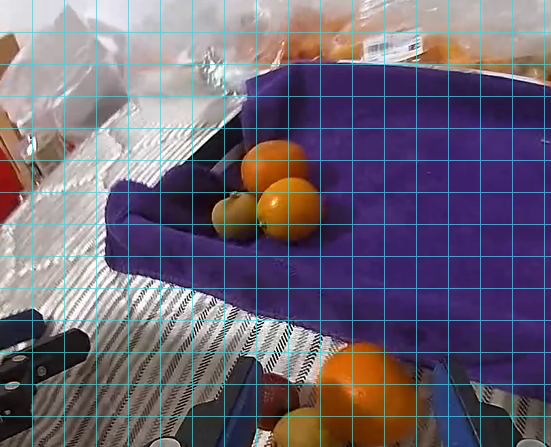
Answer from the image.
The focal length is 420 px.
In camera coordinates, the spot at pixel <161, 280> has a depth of twenty-four centimetres.
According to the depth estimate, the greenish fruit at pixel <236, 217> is twenty-three centimetres from the camera.
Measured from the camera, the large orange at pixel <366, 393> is thirteen centimetres away.
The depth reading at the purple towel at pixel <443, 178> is twenty-four centimetres.
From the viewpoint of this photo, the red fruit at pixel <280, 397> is fifteen centimetres away.
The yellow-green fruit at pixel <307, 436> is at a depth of thirteen centimetres.
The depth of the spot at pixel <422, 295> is fourteen centimetres.
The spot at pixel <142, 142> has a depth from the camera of thirty-nine centimetres.
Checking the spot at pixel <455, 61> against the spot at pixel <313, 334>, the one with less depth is the spot at pixel <313, 334>.
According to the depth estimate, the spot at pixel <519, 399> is fourteen centimetres from the camera.
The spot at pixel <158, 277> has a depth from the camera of twenty-four centimetres.
